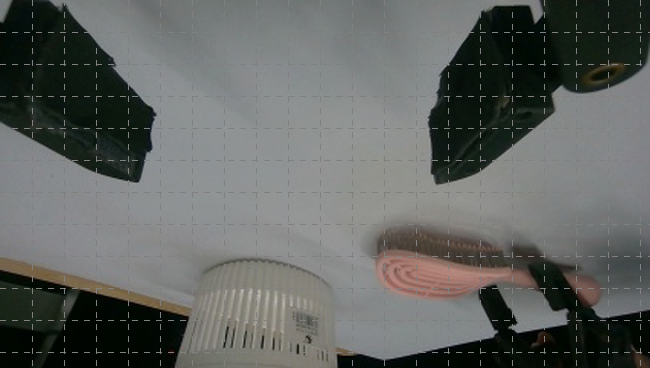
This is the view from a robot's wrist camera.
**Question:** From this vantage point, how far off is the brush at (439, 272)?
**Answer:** 0.267 m.

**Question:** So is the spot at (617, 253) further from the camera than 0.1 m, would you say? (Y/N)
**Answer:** Y.

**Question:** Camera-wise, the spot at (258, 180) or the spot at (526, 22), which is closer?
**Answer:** The spot at (526, 22).

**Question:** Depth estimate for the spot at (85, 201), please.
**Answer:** 0.257 m.

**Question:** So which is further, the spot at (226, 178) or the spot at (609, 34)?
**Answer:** The spot at (226, 178).

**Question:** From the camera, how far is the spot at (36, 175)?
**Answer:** 0.234 m.

